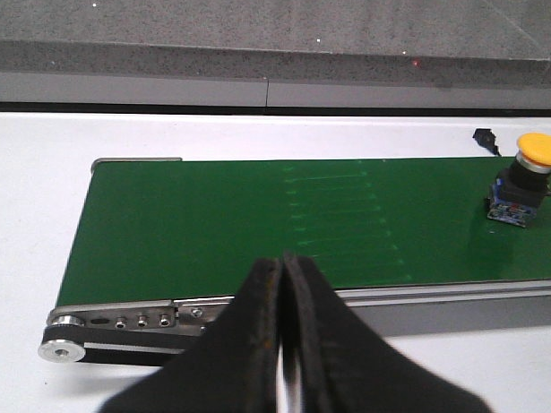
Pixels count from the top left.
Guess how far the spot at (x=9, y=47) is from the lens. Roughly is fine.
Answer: About 0.50 m
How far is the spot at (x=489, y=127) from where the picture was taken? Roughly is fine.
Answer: About 0.62 m
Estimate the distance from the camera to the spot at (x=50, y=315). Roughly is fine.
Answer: About 0.29 m
